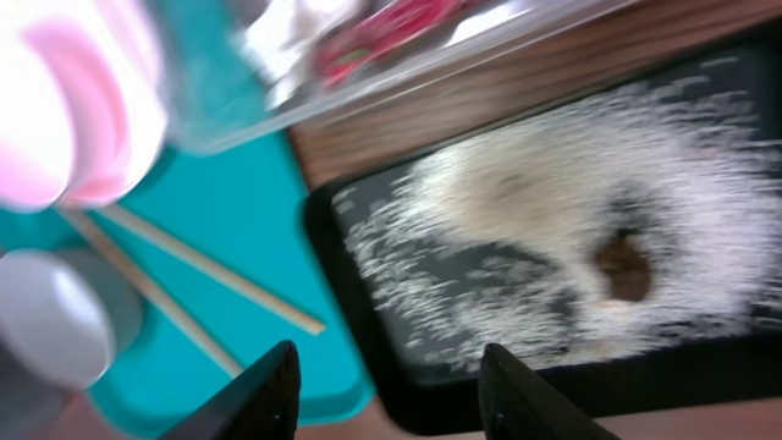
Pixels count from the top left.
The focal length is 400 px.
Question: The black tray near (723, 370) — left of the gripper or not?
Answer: No.

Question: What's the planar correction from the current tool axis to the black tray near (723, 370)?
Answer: Right: 7.9 inches, down: 4.3 inches.

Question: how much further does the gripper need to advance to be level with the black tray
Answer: ~4.2 inches.

